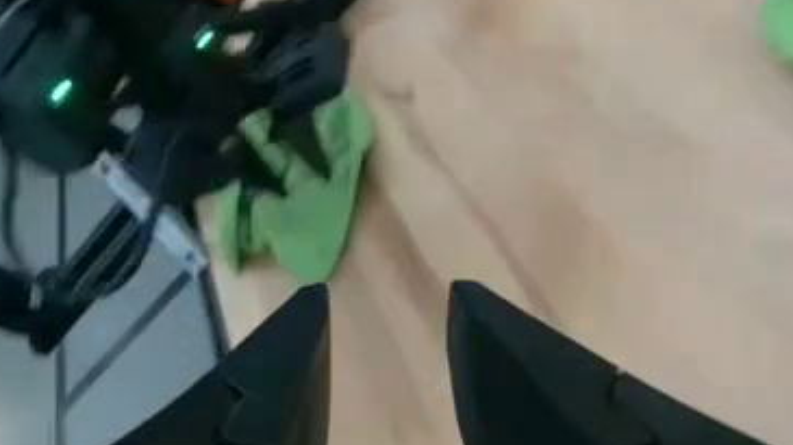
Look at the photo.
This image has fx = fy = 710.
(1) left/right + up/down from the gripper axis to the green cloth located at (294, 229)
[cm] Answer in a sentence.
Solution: You'd move 2.9cm left and 15.5cm down.
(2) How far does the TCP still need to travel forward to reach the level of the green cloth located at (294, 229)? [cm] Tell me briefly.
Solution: Close to 38.8cm.
